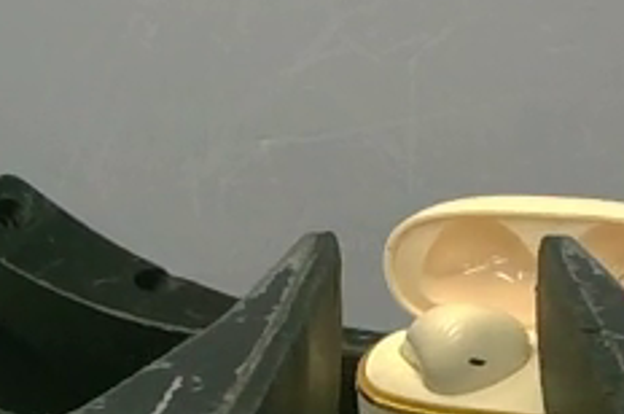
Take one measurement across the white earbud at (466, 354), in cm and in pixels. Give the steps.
Real size ≈ 1.3 cm
Opposite edges: (466, 305), (466, 393)
Size in the image = 393 - 305 = 88 px
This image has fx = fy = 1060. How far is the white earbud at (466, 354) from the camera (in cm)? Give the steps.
Depth = focal length * real size / size in the image = 1060 * 1.3 / 88 = 15.7 cm
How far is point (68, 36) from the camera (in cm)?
56.2
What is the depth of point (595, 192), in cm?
77.3
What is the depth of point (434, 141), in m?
0.692
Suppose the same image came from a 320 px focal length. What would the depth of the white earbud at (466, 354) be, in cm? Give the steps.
Depth = focal length * real size / size in the image = 320 * 1.3 / 88 = 4.7 cm
